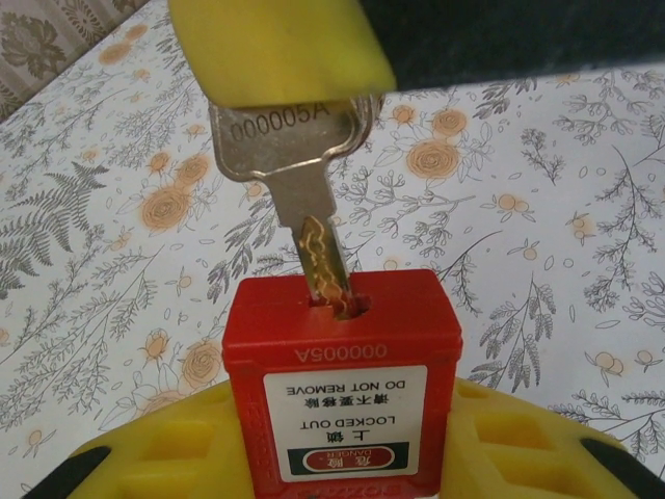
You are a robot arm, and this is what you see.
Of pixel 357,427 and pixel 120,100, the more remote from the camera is pixel 120,100.
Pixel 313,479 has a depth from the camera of 0.076 metres.
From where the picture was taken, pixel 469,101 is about 0.335 metres away.
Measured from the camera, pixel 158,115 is 0.399 metres away.
